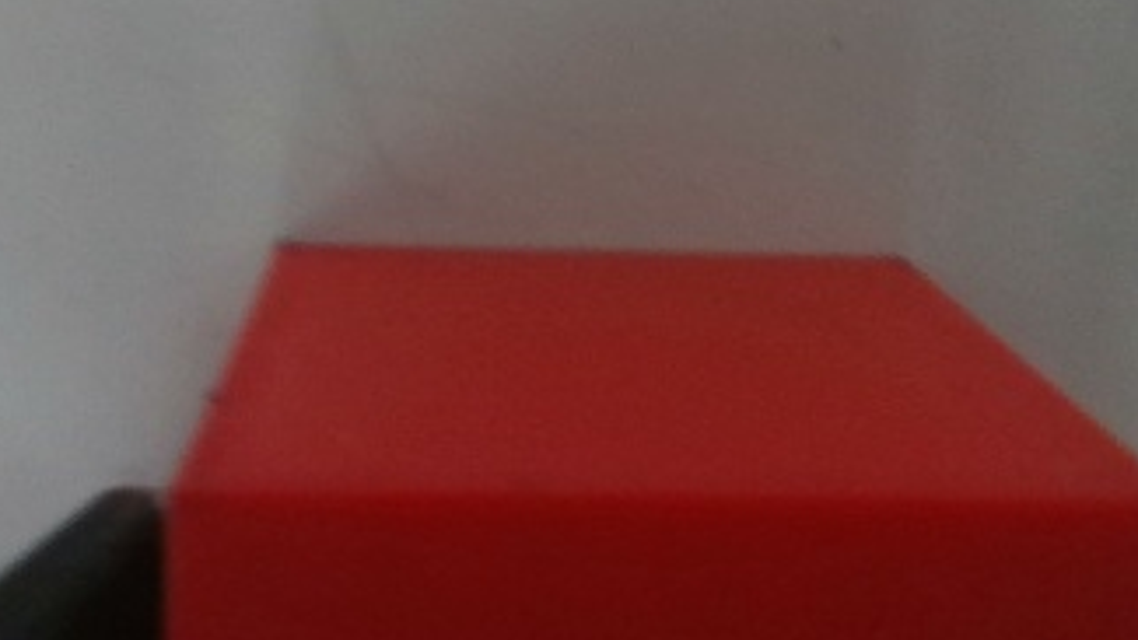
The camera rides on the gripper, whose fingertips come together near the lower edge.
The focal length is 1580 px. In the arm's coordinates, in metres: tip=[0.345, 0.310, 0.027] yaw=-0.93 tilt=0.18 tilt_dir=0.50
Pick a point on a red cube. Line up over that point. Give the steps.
Red cube: at (670, 554)
Spot straight below the gripper: (624, 627)
Error right in the image ≈ 0.000 m
Error up in the image ≈ 0.017 m
Image right, in the arm's axes = (cos(yaw), sin(yaw)) = (cos(-0.93), sin(-0.93)) = (0.598, -0.802)
Image up, in the arm's axes = (-sin(yaw), cos(yaw)) = (0.802, 0.598)
Move = error right * image right + error up * image up = 0.000 * (0.598, -0.802) + 0.017 * (0.802, 0.598) = (0.014, 0.010) m
Target = tip + move = (0.345, 0.310) + (0.014, 0.010) = (0.359, 0.320) m
Distance to move = sqrt(0.014^2 + 0.010^2) = 0.017 m
Already lined up (within 0.02 m)? 0.017 < 0.02, so yes
